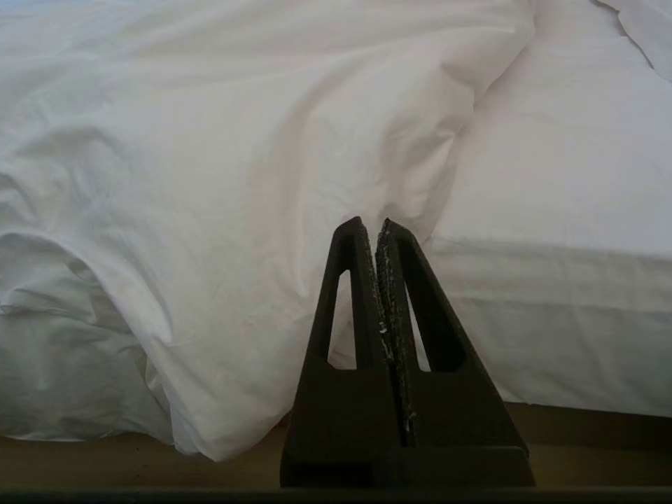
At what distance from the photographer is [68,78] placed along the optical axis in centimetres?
40.3

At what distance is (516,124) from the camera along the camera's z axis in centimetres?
45.2

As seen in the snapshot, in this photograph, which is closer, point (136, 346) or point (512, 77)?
point (136, 346)

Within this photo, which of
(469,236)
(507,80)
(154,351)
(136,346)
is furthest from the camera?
(507,80)

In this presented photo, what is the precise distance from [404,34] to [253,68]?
14.7cm

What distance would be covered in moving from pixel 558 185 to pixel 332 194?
21.4 cm

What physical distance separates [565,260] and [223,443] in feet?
1.062

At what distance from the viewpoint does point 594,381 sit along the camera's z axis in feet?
1.511

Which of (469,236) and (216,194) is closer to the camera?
(216,194)

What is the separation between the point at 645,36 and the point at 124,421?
0.809 meters

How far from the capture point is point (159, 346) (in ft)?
1.079

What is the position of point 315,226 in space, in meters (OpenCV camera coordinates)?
(-0.015, -0.019, 0.341)

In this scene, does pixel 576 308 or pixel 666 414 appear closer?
pixel 576 308

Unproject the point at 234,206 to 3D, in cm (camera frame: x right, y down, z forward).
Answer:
(-7.5, -3.4, 33.7)

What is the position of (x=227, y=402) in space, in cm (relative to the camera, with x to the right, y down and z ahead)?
(-8.3, 11.6, 34.8)

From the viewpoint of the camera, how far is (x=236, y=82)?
38.4 cm

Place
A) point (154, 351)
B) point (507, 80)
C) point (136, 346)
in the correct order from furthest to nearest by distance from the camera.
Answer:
point (507, 80), point (136, 346), point (154, 351)

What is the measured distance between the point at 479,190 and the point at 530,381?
21.9cm

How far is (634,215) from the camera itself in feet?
1.284

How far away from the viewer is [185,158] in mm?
348

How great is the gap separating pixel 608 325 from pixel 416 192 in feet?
0.761

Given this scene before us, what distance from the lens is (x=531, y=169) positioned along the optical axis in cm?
41.4

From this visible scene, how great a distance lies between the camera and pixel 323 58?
1.318 ft
